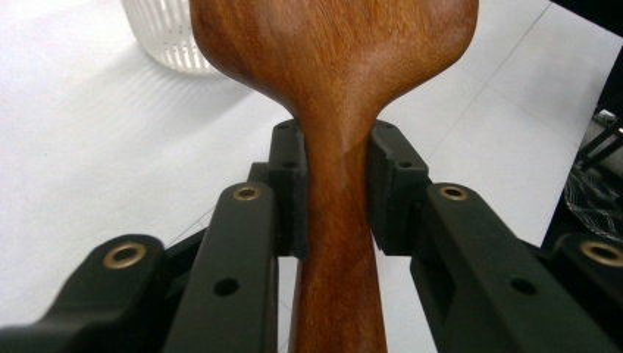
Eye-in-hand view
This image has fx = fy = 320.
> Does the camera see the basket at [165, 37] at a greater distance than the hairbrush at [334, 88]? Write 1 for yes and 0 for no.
1
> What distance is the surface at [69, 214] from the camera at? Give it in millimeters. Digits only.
198
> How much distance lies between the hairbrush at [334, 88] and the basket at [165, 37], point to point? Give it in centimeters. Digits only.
19.6
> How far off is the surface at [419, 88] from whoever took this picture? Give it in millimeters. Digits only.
314
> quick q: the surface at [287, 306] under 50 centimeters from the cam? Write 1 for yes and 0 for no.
1
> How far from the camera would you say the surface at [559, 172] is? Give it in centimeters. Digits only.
29.3
